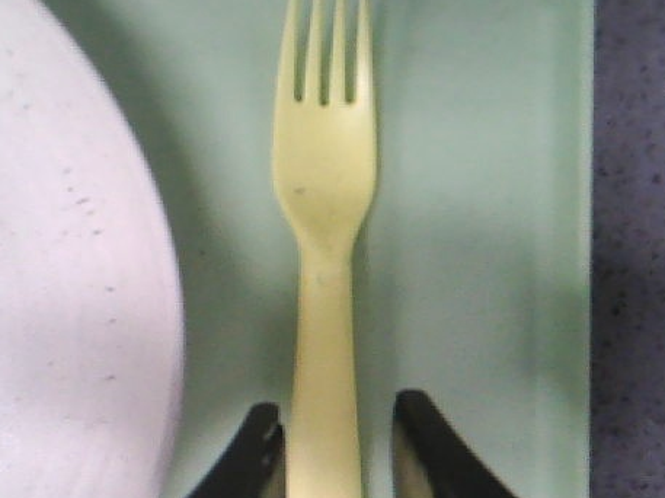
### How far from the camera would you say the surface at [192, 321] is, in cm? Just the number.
17.5

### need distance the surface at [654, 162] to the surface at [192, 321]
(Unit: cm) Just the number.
12.5

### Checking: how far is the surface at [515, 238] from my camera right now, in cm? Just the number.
18.1

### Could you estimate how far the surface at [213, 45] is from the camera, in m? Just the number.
0.174

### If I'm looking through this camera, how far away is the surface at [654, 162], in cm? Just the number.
18.8

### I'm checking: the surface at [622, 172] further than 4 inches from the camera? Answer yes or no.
Yes.

